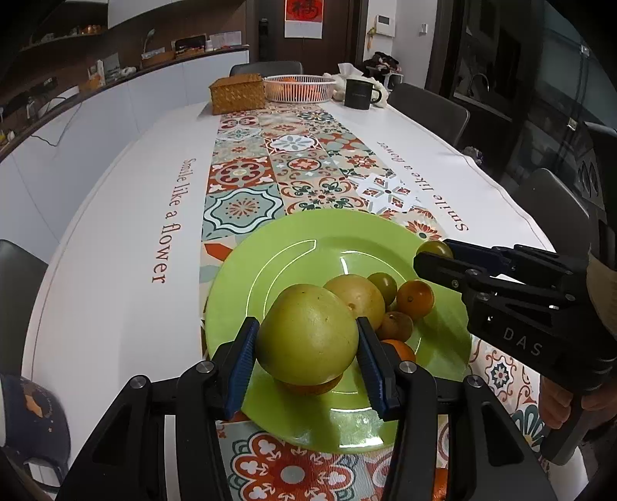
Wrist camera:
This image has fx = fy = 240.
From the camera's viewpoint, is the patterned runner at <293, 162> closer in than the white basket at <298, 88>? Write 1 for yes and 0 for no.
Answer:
1
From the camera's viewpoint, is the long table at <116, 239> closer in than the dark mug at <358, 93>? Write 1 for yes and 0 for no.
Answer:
1
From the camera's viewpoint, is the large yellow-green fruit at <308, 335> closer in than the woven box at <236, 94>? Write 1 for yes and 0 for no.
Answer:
1
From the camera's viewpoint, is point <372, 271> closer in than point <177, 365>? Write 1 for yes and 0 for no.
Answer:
0
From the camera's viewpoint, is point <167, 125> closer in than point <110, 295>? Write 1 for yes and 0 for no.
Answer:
0
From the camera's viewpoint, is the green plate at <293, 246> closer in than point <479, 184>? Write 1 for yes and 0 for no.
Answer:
1
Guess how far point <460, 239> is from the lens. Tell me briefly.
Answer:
Maybe 26 cm.
